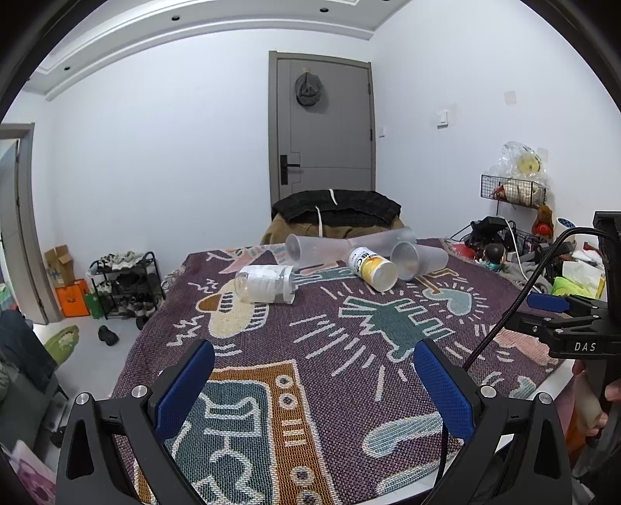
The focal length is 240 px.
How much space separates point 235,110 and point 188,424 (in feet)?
6.310

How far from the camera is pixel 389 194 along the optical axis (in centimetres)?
175.3

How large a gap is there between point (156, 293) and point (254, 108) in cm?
167.6

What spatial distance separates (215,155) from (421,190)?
1485 mm

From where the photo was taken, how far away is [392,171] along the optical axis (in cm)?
163.5

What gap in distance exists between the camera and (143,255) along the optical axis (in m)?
1.576

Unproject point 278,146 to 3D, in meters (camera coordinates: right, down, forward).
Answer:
(-0.264, -0.941, 1.645)

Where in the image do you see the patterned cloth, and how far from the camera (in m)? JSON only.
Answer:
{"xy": [311, 350], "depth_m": 0.312}

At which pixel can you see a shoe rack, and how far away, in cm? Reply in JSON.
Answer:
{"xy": [124, 284], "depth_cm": 149.4}

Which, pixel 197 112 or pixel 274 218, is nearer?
pixel 274 218

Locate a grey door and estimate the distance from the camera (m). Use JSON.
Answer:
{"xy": [322, 124], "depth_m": 1.654}

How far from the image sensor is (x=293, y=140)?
5.424 ft

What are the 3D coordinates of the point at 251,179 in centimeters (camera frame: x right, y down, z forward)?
(-47.2, -69.0, 170.0)

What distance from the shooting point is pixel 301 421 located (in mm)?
207

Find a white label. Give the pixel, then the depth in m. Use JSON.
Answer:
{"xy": [266, 284], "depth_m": 0.406}

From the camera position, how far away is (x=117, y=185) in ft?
4.516

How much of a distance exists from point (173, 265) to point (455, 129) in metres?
2.216

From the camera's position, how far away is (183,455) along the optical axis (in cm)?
15.0

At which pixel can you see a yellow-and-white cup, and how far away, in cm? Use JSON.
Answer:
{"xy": [373, 268], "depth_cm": 45.1}

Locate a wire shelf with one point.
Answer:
(512, 190)

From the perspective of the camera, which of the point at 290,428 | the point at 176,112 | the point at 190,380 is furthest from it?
the point at 176,112

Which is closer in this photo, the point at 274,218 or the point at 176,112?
the point at 274,218

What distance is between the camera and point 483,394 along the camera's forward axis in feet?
0.197
